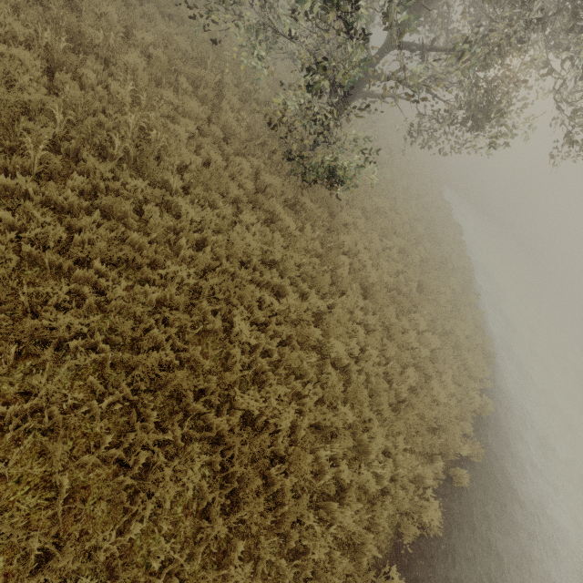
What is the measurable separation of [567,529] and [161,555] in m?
15.9

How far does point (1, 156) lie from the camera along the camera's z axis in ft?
14.4

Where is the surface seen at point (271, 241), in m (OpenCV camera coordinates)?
(-0.49, -1.25, 7.36)

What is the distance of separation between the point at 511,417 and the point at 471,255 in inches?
611

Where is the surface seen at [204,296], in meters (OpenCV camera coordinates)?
(-1.70, 0.10, 5.70)

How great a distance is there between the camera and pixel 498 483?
964 centimetres

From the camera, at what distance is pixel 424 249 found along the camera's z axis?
15.1 meters

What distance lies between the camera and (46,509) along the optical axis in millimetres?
3199

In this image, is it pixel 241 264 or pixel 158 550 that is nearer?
pixel 158 550

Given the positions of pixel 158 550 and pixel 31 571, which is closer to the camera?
pixel 31 571

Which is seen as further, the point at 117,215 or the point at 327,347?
the point at 327,347

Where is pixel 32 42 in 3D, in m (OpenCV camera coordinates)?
(-5.07, -4.88, 5.71)

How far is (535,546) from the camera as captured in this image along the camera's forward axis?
30.4ft

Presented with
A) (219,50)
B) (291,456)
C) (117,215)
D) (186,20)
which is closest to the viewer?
(291,456)

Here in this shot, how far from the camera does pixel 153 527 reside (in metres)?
3.68

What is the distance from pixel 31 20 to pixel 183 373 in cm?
793

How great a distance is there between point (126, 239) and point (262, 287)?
298 cm

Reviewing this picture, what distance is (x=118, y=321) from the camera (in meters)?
4.36

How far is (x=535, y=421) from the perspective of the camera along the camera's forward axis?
15.1 m

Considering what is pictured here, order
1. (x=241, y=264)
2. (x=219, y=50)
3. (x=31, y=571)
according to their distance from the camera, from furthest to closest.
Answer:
1. (x=219, y=50)
2. (x=241, y=264)
3. (x=31, y=571)

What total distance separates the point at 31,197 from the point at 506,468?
15.3 m

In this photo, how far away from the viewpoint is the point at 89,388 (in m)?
3.95
